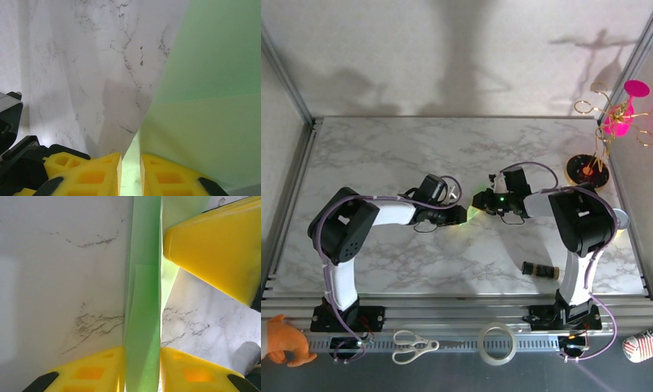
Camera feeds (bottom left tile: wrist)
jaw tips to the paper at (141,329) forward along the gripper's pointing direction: 8 mm
